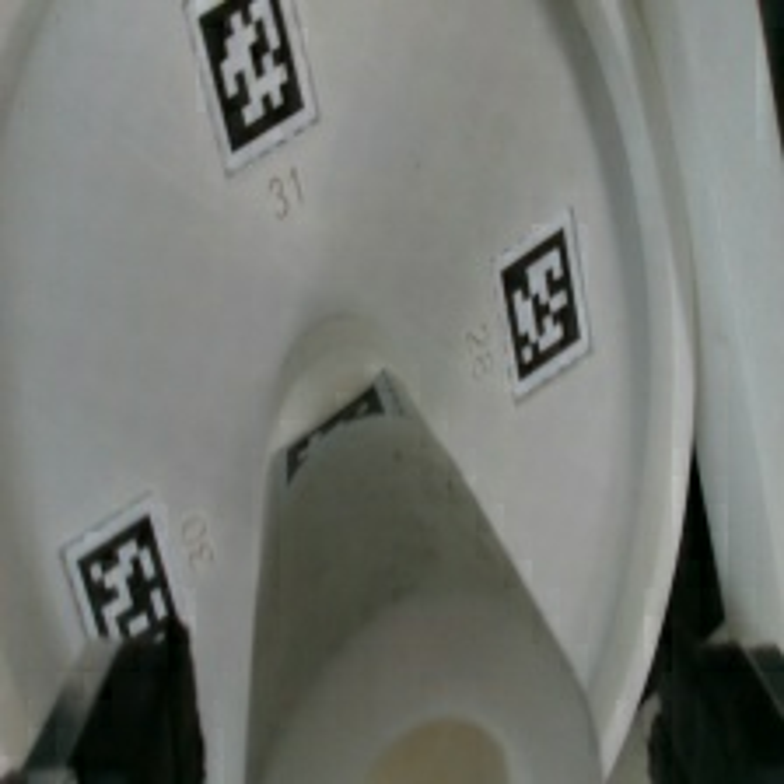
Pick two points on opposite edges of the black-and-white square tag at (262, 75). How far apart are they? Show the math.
Physical size: about 2.5 cm
Edge pixels: (207, 87), (306, 67)
Size in pixels = sqrt((306 - 207)^2 + (87 - 67)^2) = 101 px
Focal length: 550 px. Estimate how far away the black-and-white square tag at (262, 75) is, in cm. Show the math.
Depth = focal length * physical size / size in pixels = 550 * 2.5 / 101 = 13.6 cm
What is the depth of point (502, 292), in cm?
16.1
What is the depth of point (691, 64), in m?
0.14
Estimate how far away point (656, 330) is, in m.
0.17
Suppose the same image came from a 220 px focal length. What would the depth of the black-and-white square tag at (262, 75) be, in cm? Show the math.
Depth = focal length * physical size / size in pixels = 220 * 2.5 / 101 = 5.4 cm
